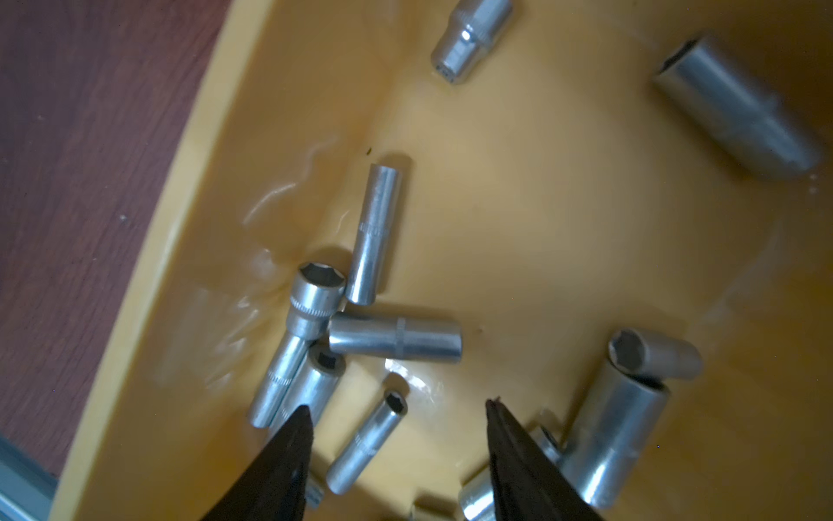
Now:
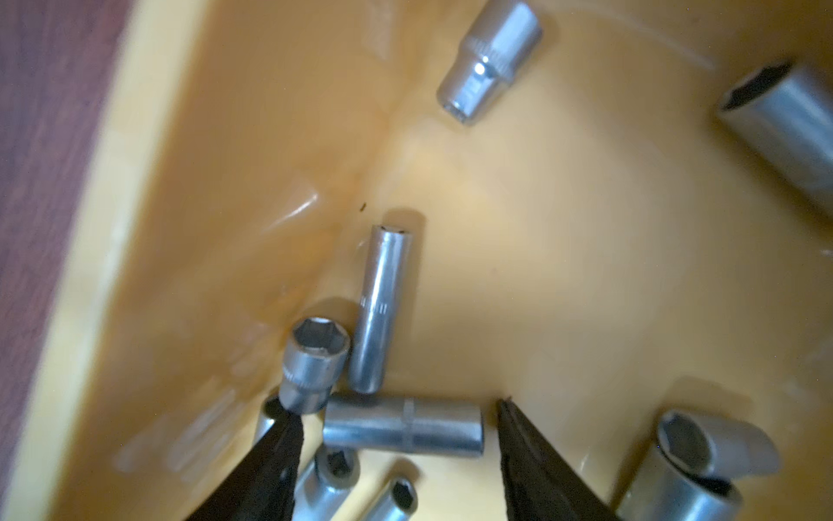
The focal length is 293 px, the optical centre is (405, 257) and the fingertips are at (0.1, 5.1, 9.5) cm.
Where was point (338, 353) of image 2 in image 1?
[337, 287]
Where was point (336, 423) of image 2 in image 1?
[339, 333]
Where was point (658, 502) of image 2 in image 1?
[607, 402]
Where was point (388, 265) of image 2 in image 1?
[382, 195]
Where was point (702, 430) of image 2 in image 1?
[641, 339]
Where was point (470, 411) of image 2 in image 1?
[453, 326]
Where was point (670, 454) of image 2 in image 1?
[617, 364]
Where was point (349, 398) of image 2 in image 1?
[350, 314]
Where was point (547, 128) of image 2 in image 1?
[519, 88]
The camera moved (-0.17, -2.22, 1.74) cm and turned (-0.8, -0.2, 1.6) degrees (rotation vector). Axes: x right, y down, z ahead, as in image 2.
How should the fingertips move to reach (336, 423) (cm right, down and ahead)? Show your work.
Same point in image 1: (339, 333)
Lens distortion: small
Without the rotation = (339, 333) rotated by (0.8, 0.2, -1.6) degrees = (342, 330)
Shift in y = 330 - 423 = -93 px
Pixels from centre = 330 - 257 = 73 px
Depth = (focal length * move down - pixels from centre * move ahead) / shift = (293 * (-2.22) - 73 * 1.74) / (-93) = (-650.46 - 127.02) / (-93) = -777.48 / (-93) = 8.4 cm
Right of the camera ~ -2.0 cm
Down from the camera ~ 4.4 cm
Offset = (right, down, depth) - fingertips = (-2.0, 4.4, 8.4) - (0.1, 5.1, 9.5) = (-2.1, -0.7, -1.1) cm
Between the fingers? maybe
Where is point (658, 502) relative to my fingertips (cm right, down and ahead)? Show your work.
Same point in image 1: (607, 402)
Lens distortion: small
Without the rotation = (607, 402) rotated by (0.8, 0.2, -1.6) degrees = (611, 392)
Shift in y = 392 - 502 = -110 px
Pixels from centre = 392 - 257 = 135 px
Depth = (focal length * move down - pixels from centre * move ahead) / shift = (293 * (-2.22) - 135 * 1.74) / (-110) = (-650.46 - 234.9) / (-110) = -885.36 / (-110) = 8.0 cm
Right of the camera ~ 7.0 cm
Down from the camera ~ 6.3 cm
Offset = (right, down, depth) - fingertips = (7.0, 6.3, 8.0) - (0.1, 5.1, 9.5) = (6.9, 1.2, -1.5) cm
Between the fingers? no
